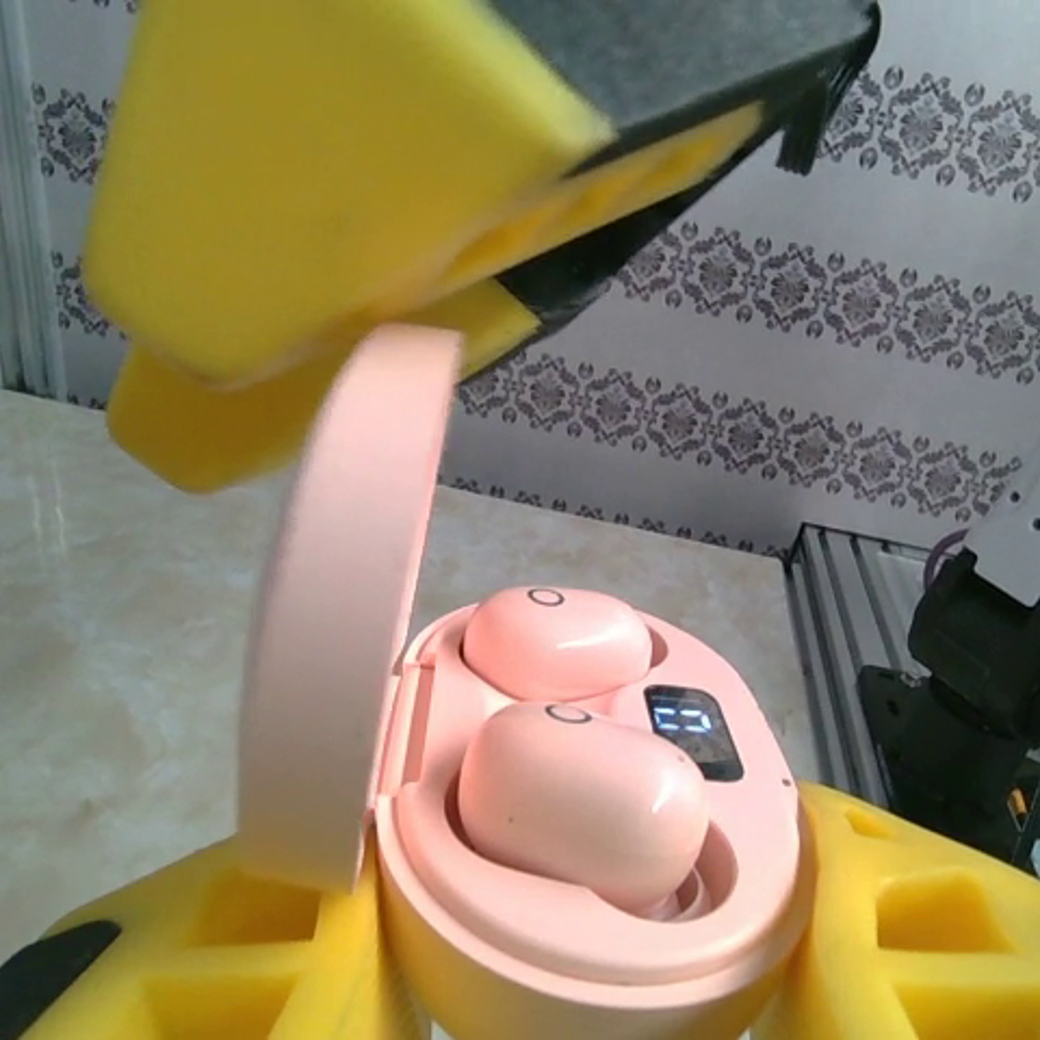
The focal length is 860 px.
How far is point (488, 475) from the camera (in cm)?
79.5
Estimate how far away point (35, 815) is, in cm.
38.0
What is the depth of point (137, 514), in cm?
60.0
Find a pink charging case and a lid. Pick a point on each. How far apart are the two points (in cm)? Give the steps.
Pink charging case: at (620, 921), depth ≈ 6.4 cm
Lid: at (352, 627), depth ≈ 5.6 cm
Difference across the image ≈ 2.9 cm
Depth difference = 6.4 − 5.6 = 0.8 cm
Total distance = √(difference across the image² + depth difference²) = √(2.9² + 0.8²) = 3.0 cm
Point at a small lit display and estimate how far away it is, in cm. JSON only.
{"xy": [692, 726], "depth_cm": 8.7}
